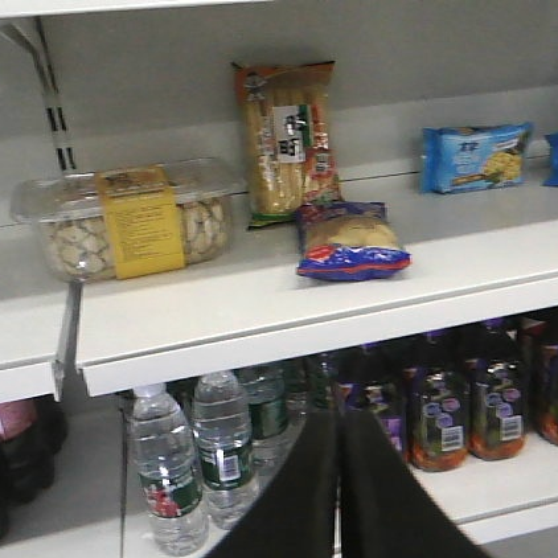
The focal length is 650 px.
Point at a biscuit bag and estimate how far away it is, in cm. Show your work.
Location: (292, 172)
Edge pixels: (283, 66), (292, 219)
Apparent span = sqrt((292 - 283)**2 + (219 - 66)**2) = 153 px
Physical span ~ 19.2 cm
Depth = focal length * physical span / apparent span = 650 * 19.2 / 153 = 81.6 cm
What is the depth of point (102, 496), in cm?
82.7
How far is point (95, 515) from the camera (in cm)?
79.4
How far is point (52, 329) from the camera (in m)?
0.61
